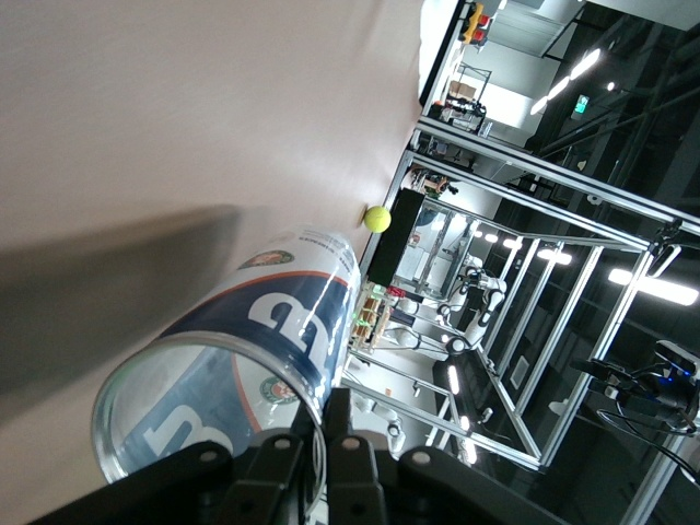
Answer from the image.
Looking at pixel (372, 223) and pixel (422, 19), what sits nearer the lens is pixel (422, 19).
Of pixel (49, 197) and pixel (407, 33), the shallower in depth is pixel (49, 197).
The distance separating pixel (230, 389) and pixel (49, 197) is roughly 10.3 centimetres.
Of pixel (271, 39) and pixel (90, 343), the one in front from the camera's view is pixel (90, 343).
